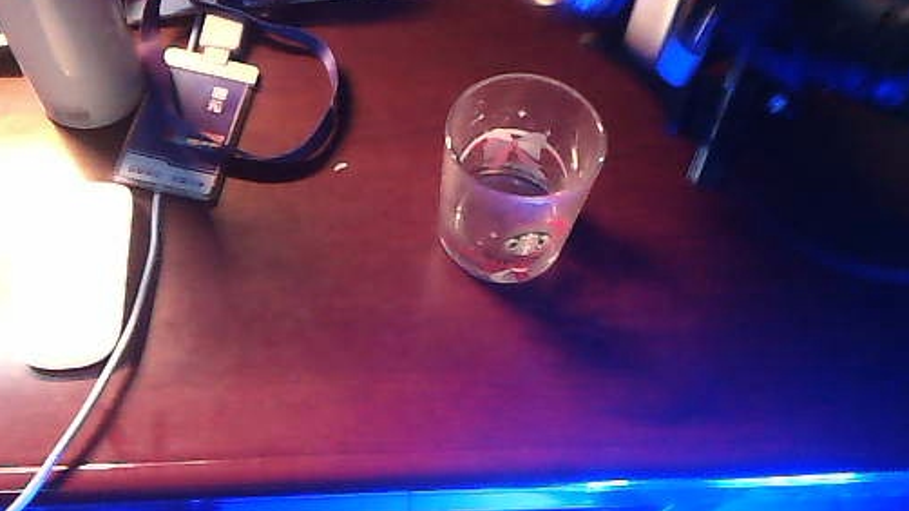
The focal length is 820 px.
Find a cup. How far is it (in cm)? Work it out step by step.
Position in the image: (526, 144)
Opposite edges: (514, 281), (530, 75)
Size in pixels = √((530 - 514)² + (281 - 75)²) = 207 px
Actual size ≈ 11.2 cm
Depth = focal length × actual size / size in pixels = 820 × 11.2 / 207 = 44.4 cm
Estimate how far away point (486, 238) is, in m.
0.422
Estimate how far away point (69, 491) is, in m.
0.403
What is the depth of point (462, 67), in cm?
54.0
